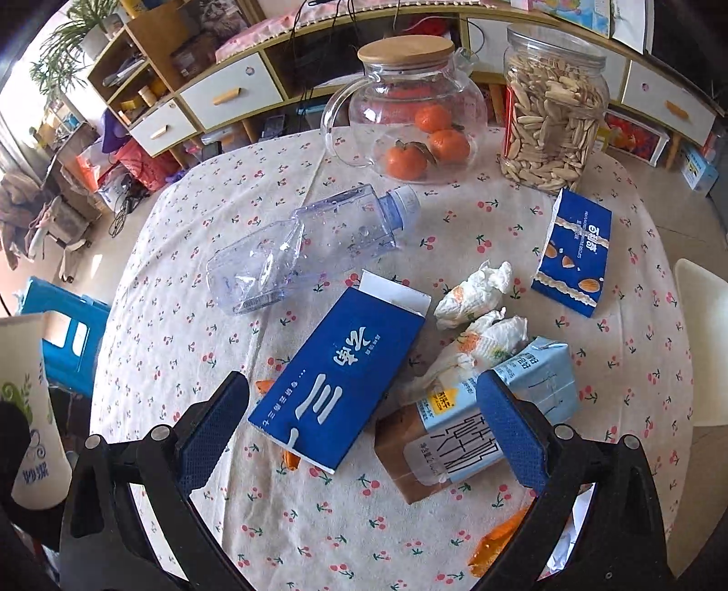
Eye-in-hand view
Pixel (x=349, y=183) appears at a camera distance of 0.278 metres.
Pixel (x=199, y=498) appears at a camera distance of 0.176 metres.
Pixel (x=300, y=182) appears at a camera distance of 0.292 metres.
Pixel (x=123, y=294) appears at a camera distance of 0.325 metres.
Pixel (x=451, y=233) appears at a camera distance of 0.226 metres.
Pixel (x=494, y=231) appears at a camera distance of 0.217 metres.
